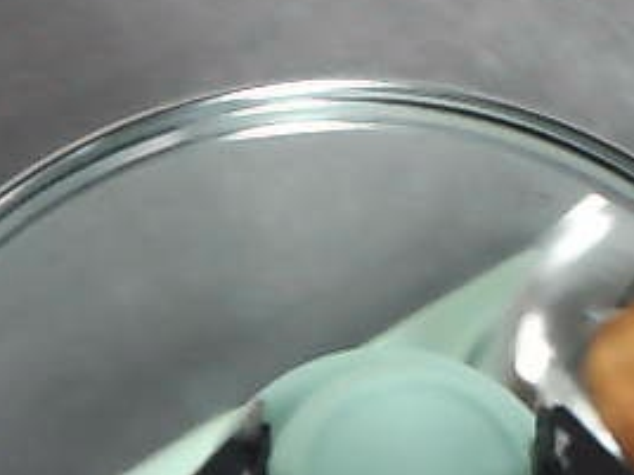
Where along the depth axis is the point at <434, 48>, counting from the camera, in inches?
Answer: ~19.2 in
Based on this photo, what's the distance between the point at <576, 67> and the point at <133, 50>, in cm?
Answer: ~20.1 cm
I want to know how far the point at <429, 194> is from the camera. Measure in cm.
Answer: ~44.7 cm
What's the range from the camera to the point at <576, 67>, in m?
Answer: ~0.489 m
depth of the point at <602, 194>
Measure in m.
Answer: ~0.180 m
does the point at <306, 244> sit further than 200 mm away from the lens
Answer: yep
